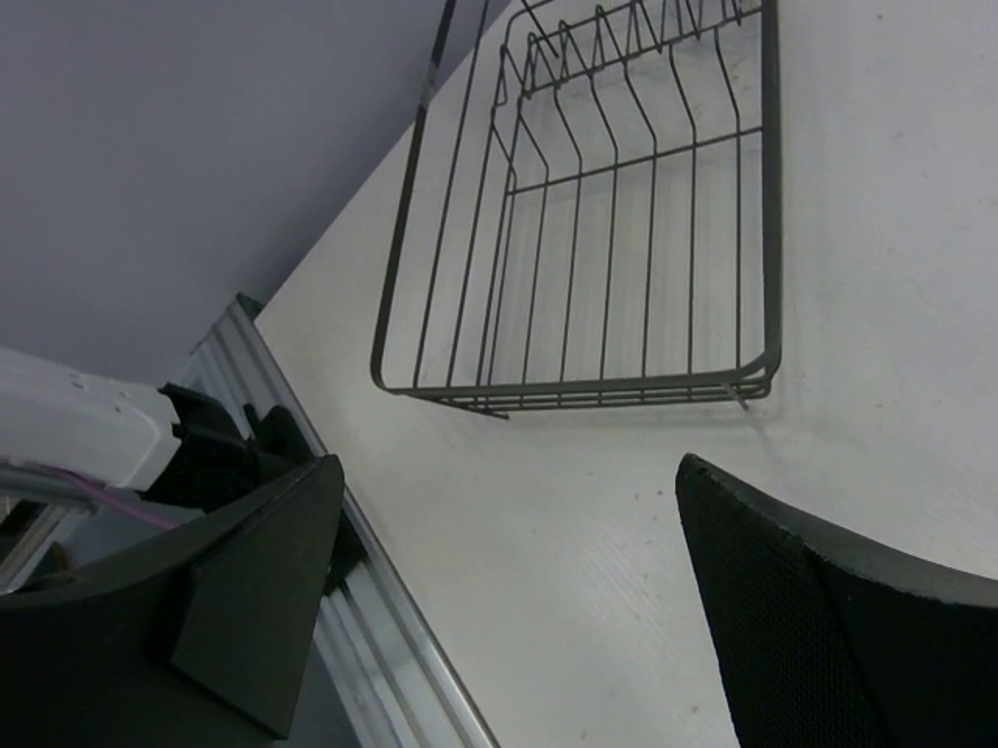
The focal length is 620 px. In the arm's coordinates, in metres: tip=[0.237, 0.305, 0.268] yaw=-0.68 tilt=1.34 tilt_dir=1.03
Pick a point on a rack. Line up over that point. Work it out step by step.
Rack: pixel (587, 261)
Going straight down, the gripper lands at: (738, 573)
Offset right in the image ≈ -0.078 m
Offset up in the image ≈ 0.239 m
Image right, in the arm's axes = (cos(yaw), sin(yaw)) = (cos(-0.68), sin(-0.68)) = (0.778, -0.629)
Image up, in the arm's axes = (-sin(yaw), cos(yaw)) = (0.629, 0.778)
Move = offset right × image right + offset up × image up = -0.078 × (0.778, -0.629) + 0.239 × (0.629, 0.778) = (0.090, 0.235) m
Target = tip + move = (0.237, 0.305) + (0.090, 0.235) = (0.327, 0.540) m
Length of the move = √(0.090² + 0.235²) = 0.252 m
Lined up before moving (within 0.02 m)? 0.252 ≥ 0.02, so no
